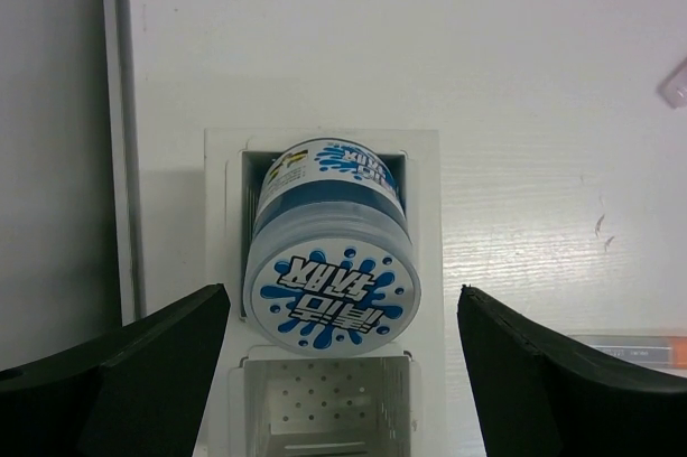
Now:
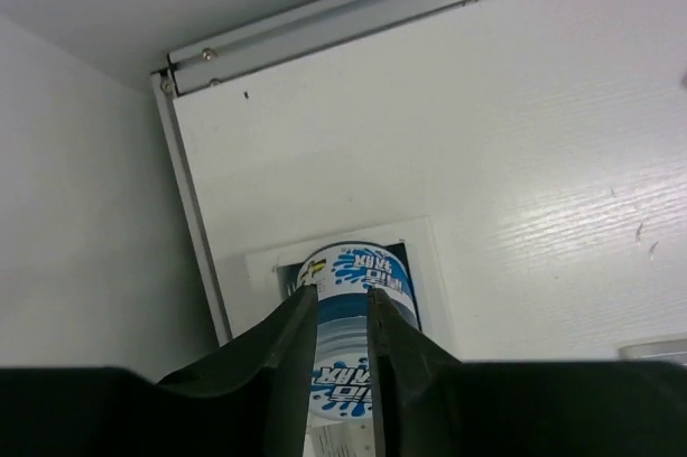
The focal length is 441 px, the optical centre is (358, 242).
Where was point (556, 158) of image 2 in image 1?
[537, 133]
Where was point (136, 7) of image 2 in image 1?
out of view
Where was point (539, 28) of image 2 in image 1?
[543, 2]
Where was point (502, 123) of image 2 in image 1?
[492, 86]
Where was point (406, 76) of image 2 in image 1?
[404, 12]
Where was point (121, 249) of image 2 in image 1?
[13, 126]
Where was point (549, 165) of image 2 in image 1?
[529, 138]
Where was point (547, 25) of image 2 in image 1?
[550, 1]
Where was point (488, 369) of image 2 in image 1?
on the gripper
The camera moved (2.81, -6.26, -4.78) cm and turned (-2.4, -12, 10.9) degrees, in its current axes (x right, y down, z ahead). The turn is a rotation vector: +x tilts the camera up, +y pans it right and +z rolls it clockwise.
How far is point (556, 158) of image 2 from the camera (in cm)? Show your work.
Match in image 1: (537, 133)
Lens distortion: small
Corrected for the turn = (537, 133) rotated by (2.4, 12, -10.9) degrees = (629, 54)
Parallax in y = 54 − 158 = -104 px
Pixels from centre = 54 − 242 = -188 px
Depth = (focal length × move down − pixels from centre × move ahead) ÷ parallax = (441 × (-6.26) − (-188) × (-4.78)) ÷ (-104) = (-2760.66 − 898.64) ÷ (-104) = -3659.3 ÷ (-104) = 35.2 cm
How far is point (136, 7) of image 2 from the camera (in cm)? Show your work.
Match in image 1: out of view, so can't triangulate
Estimated depth ≈ 36.6 cm
